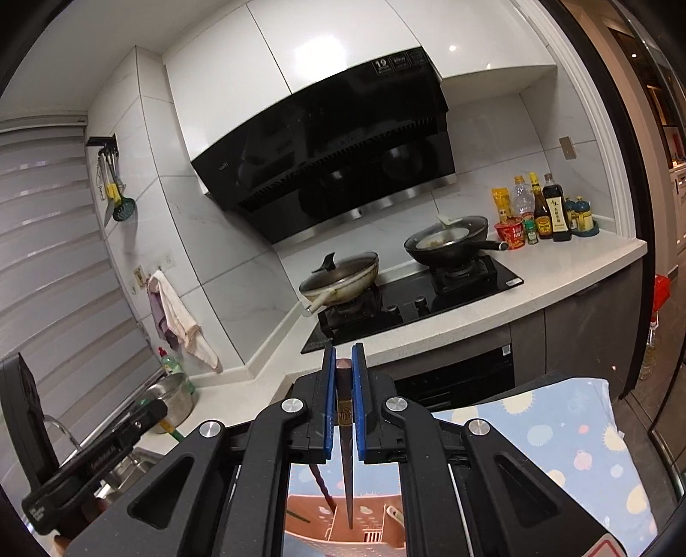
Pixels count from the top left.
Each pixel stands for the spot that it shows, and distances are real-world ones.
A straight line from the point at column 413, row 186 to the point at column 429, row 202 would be 0.129 m long.
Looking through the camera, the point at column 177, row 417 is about 0.669 m away.
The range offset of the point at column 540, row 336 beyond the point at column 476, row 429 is 0.552 m.
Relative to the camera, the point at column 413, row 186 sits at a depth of 1.014 m.
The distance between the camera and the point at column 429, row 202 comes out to 1.093 m.
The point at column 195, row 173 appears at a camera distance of 0.841 m.
